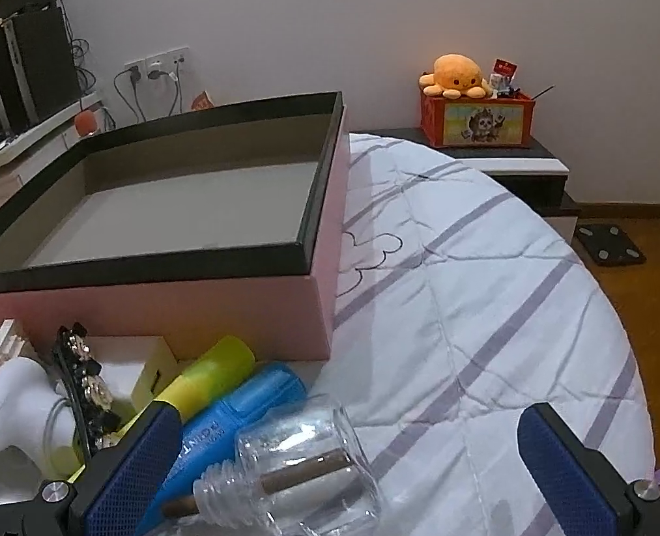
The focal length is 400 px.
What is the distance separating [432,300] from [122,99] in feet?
4.687

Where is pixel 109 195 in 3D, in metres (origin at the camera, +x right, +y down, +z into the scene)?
(-0.218, -0.074, 0.353)

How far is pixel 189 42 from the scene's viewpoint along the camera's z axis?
43.97 inches

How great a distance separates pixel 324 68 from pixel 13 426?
1292 millimetres

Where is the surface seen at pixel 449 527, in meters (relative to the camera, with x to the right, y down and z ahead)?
(0.038, 0.083, 0.106)

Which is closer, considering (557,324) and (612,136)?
(557,324)

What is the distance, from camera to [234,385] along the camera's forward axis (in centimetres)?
15.6

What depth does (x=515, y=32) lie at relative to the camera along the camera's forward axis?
3.522 ft

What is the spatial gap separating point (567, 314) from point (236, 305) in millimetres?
154

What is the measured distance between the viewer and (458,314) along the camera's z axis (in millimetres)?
181

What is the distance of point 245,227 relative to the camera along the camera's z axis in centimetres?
26.4

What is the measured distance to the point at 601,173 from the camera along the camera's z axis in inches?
53.52

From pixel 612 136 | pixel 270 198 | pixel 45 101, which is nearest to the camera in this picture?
pixel 270 198

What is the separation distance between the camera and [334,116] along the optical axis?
262 mm

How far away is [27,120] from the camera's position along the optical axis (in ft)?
2.970

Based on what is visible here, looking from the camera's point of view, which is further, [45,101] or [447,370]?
[45,101]

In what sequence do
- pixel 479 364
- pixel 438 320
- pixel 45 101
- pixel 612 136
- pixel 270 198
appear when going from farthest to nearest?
pixel 612 136
pixel 45 101
pixel 270 198
pixel 438 320
pixel 479 364

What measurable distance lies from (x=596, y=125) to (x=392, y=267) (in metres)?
1.534

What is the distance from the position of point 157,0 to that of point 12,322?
1306 millimetres

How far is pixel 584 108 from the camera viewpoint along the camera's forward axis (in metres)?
1.206

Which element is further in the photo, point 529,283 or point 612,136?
point 612,136

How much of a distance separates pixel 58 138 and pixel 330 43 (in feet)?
2.927

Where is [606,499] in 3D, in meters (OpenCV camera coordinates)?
(0.056, 0.047, 0.057)
